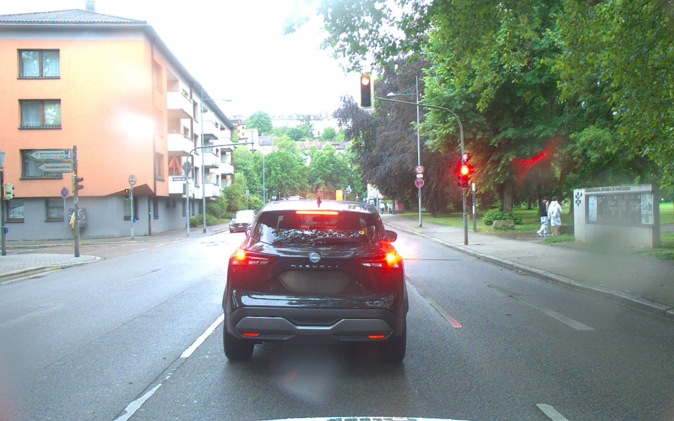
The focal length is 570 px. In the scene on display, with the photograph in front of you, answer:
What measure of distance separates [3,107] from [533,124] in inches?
1209

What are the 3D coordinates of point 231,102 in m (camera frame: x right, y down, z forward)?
(-7.34, -7.15, 39.45)

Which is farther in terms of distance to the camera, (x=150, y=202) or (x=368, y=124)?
(x=368, y=124)

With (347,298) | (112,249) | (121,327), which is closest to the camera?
(347,298)

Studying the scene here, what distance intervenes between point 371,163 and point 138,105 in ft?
98.8

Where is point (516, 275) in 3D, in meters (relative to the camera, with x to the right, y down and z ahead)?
(4.32, 1.49, 13.67)

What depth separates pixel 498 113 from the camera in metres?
33.2

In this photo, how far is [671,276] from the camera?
11.1m

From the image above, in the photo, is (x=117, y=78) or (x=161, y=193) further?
(x=161, y=193)

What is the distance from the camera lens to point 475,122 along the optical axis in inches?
1290

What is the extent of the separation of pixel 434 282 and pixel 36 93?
29603 millimetres

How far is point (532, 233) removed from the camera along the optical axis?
27255 millimetres

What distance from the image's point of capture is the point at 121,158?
33.4 m

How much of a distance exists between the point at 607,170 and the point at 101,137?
29.4m

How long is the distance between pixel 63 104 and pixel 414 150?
23.8 metres

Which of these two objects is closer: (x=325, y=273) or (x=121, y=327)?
(x=325, y=273)

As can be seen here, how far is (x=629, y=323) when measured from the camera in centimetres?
781

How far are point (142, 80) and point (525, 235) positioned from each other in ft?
75.5

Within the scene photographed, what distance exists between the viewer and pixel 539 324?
7.72 m

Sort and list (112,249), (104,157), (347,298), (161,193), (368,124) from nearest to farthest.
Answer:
1. (347,298)
2. (112,249)
3. (104,157)
4. (161,193)
5. (368,124)

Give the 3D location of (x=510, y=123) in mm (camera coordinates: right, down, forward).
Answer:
(9964, -4788, 32547)

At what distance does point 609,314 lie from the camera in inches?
340

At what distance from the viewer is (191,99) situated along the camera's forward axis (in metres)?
47.6
